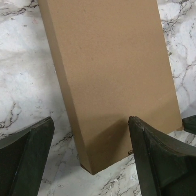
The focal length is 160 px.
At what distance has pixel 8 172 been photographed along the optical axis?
0.074 metres

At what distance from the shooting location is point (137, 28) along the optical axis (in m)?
0.170

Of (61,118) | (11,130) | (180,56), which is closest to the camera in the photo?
(11,130)

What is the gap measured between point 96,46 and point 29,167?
0.108 m

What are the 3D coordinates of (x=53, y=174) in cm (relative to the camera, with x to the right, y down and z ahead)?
(-4.2, 7.3, 15.1)

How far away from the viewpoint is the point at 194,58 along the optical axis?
0.898 ft

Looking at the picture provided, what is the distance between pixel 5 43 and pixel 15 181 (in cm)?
11.3

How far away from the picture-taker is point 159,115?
0.178 meters

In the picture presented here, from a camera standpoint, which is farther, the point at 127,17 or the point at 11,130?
the point at 127,17

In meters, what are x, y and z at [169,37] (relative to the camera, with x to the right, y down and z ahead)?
(0.110, -0.092, 0.244)

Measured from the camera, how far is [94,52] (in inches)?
5.66

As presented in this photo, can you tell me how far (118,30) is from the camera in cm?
15.8

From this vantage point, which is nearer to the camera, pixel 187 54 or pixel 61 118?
pixel 61 118

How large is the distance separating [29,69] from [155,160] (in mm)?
127

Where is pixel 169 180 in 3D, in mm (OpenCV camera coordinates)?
(31, 36, 68)

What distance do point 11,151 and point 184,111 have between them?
0.252 metres

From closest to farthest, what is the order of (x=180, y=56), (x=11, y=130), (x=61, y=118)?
(x=11, y=130)
(x=61, y=118)
(x=180, y=56)

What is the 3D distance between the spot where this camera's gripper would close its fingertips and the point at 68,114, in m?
0.025

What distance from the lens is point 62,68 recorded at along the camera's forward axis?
135 mm

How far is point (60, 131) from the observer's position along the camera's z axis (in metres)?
0.156

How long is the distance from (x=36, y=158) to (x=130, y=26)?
148mm

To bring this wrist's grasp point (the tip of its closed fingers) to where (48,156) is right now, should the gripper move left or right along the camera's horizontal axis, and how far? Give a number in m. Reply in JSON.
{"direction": "left", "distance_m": 0.040}

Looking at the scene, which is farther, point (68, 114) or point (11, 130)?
point (68, 114)

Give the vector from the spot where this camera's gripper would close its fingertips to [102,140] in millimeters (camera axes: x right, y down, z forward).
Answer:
(10, 17, -6)

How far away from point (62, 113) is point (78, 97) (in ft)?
0.110

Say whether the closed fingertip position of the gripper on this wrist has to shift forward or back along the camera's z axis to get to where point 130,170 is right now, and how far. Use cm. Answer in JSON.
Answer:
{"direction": "forward", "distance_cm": 4.6}

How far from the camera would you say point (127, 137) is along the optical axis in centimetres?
15.7
